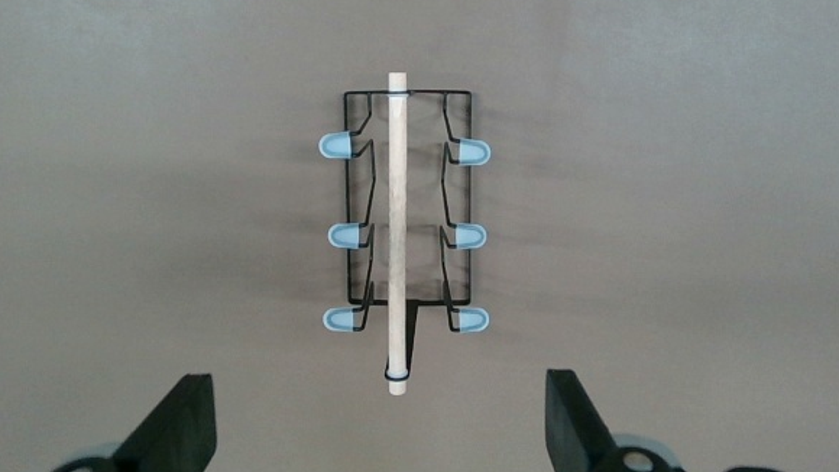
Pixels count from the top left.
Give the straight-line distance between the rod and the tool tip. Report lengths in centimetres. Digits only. 27.9
